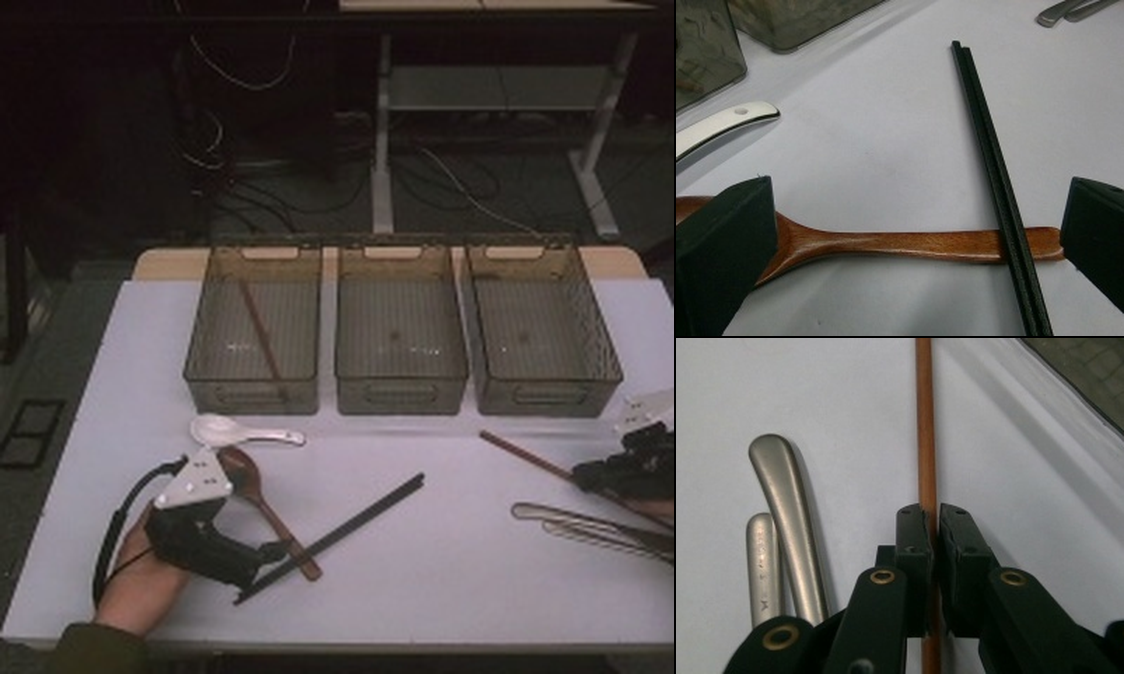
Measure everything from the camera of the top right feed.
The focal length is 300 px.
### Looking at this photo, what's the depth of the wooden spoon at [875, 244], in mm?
Its depth is about 126 millimetres.

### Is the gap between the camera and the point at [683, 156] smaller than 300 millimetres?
yes

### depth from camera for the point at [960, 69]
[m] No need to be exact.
I'd estimate 0.22 metres.

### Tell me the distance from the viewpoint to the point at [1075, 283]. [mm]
Roughly 136 millimetres.

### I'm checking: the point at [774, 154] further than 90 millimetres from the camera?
yes

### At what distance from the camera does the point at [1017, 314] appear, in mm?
124 millimetres from the camera.

